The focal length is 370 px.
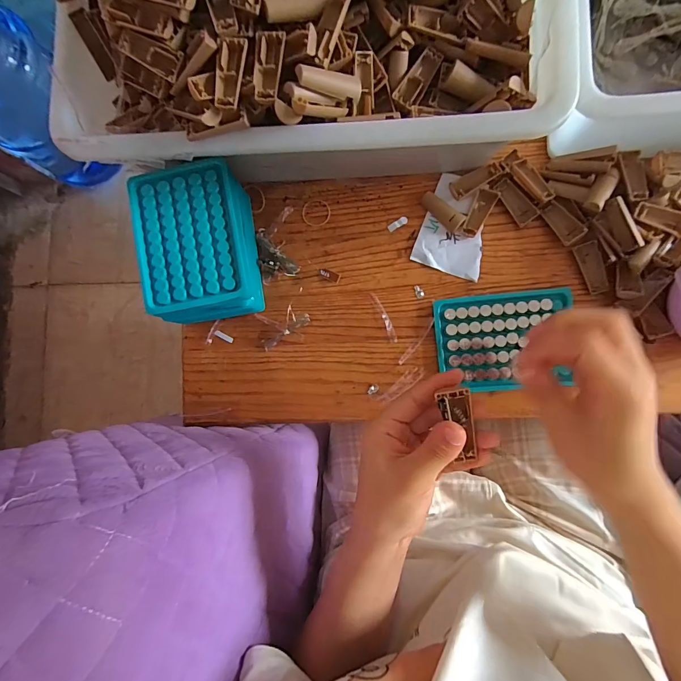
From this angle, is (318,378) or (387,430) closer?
(387,430)

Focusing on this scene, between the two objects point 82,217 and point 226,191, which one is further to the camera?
point 82,217

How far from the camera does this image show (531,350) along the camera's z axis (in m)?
0.219

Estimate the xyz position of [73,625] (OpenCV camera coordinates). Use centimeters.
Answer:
(-12.3, 13.1, 17.0)

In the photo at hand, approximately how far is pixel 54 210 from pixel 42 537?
109.0cm

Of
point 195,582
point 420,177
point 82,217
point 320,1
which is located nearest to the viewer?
point 195,582

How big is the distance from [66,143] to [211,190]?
11.2cm

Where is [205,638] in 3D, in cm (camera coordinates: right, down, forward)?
(-8.4, 18.7, 23.2)

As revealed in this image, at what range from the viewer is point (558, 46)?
261 mm

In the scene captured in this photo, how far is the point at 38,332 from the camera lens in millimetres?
970

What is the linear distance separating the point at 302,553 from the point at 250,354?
0.214 meters

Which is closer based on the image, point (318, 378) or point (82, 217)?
point (318, 378)

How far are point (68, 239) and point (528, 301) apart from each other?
112.6cm

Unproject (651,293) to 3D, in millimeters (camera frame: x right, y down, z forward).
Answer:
(283, -43, 336)

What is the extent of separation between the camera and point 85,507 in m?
0.185

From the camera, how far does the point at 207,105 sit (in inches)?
10.47

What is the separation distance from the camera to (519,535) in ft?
1.137

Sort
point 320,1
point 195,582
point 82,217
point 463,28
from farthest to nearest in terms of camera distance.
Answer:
point 82,217, point 463,28, point 320,1, point 195,582

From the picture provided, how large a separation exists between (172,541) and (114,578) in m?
0.033

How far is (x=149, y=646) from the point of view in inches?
7.51

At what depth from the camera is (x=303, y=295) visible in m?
0.398

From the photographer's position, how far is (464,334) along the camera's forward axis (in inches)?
14.55

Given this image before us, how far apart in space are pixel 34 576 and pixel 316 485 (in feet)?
0.959
